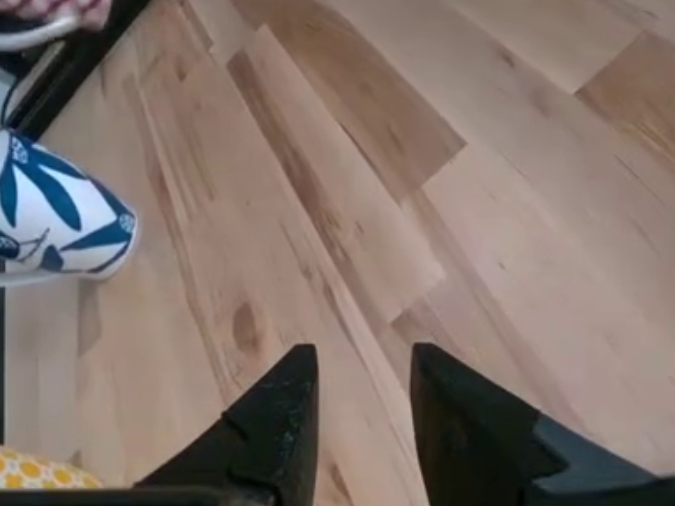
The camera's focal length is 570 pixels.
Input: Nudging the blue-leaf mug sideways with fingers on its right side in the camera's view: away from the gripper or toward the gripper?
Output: away from the gripper
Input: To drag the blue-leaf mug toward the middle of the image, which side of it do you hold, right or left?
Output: right
